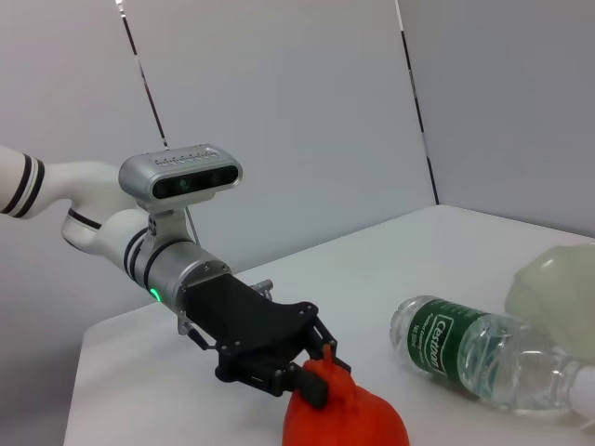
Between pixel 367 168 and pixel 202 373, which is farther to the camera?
pixel 367 168

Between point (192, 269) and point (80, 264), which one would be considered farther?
point (80, 264)

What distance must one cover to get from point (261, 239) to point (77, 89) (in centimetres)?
34.2

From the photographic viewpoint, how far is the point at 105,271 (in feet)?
2.757

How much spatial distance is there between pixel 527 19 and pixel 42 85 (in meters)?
0.618

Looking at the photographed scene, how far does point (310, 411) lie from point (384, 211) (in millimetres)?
613

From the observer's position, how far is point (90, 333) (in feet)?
2.567

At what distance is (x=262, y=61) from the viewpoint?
33.12 inches

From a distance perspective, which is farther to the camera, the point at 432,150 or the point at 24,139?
the point at 432,150

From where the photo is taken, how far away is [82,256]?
0.819 metres

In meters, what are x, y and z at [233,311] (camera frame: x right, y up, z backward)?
(-0.050, -0.062, -0.401)

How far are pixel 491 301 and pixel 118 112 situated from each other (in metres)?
0.560

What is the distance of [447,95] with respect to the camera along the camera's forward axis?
837 millimetres

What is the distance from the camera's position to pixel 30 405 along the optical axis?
0.841m

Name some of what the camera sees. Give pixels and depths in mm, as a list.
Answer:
- orange (349, 418): 346 mm

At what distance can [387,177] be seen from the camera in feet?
3.054

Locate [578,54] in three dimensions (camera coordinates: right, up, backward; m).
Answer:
(0.288, 0.178, -0.595)

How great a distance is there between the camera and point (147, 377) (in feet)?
1.952
